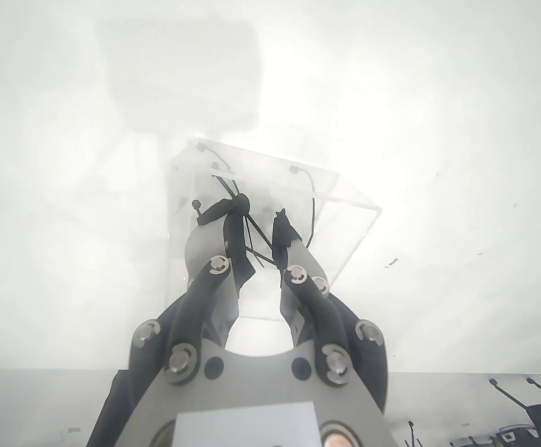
Q1. Can you tell how far point <162, 215> is from the camera (metres)? Just the number.
A1. 0.130

Q2. Point <451, 436> and point <470, 115>: which is further from the camera?
A2. point <451, 436>

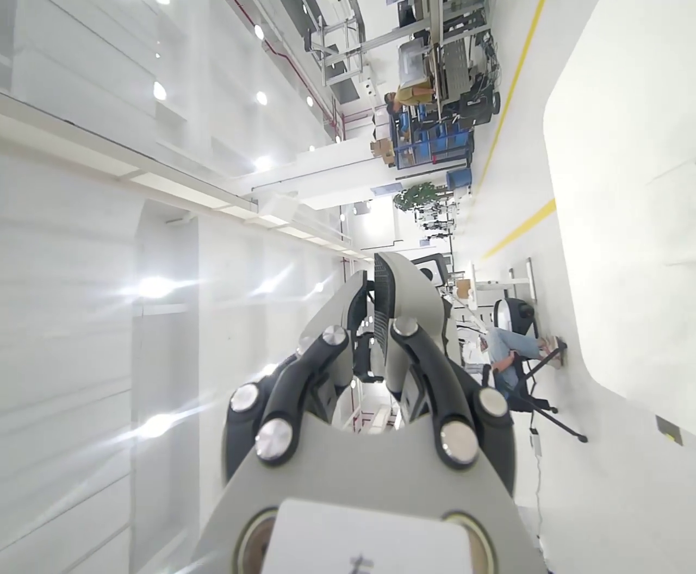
Q3. Can you tell how far the green potted plant located at <416, 198> is from the camera (metres)? Just the number.
A3. 5.976

Q4. Point <540, 216> and point <192, 376>: which is further from the camera?
A4. point <192, 376>

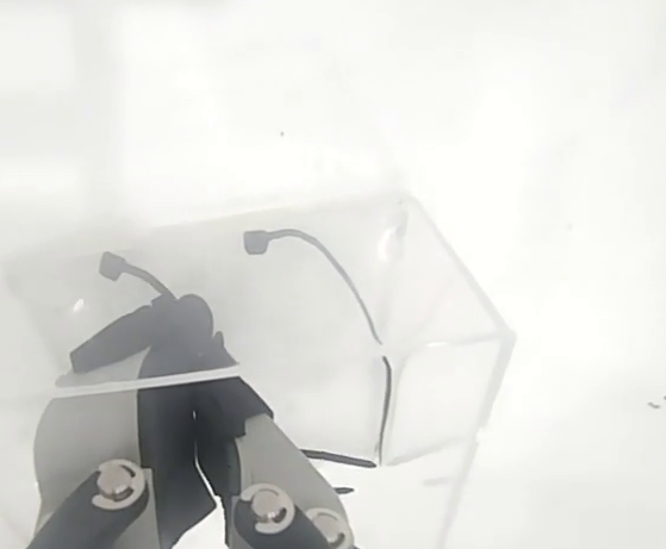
Q5. Can you tell how far point <394, 459> is from the camera (metres)? Just the number.
A5. 0.171

Q6. Point <592, 298> and point <200, 131>: which is further from the camera?
A6. point <592, 298>

